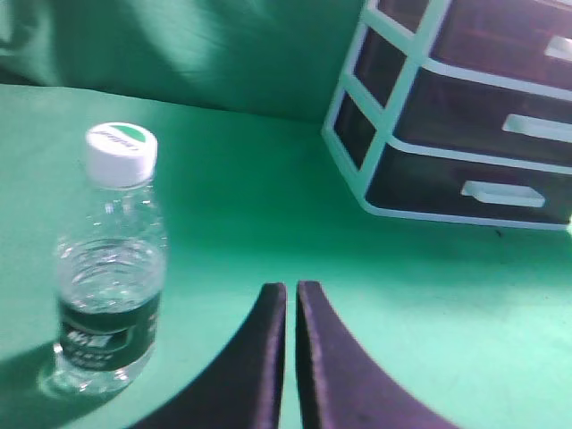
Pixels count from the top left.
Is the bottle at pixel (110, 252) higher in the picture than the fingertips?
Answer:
Yes
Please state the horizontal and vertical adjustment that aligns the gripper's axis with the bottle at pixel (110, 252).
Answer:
Left 9.4 cm / down 3.4 cm
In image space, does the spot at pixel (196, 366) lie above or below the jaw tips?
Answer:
Below
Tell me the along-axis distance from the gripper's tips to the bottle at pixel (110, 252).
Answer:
Approx. 10.1 cm
